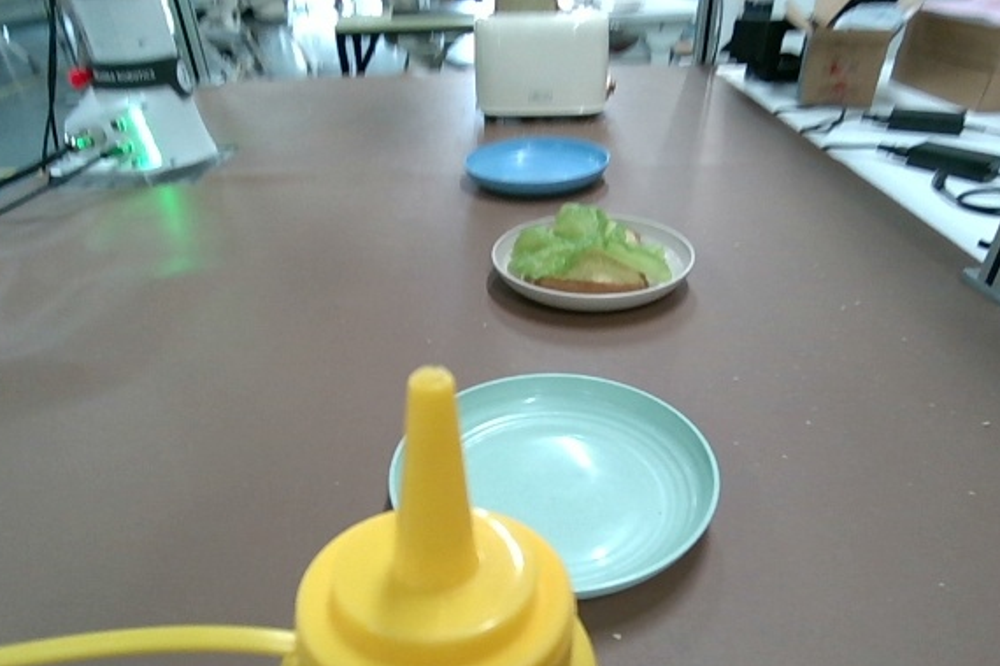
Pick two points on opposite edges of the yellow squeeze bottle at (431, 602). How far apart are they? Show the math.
Real span ≈ 4.4 cm
Opposite edges: (297, 602), (574, 602)
Span in the image = 574 − 297 = 277 px
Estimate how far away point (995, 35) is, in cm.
111.2
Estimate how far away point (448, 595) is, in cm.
10.2
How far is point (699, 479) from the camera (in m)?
0.412
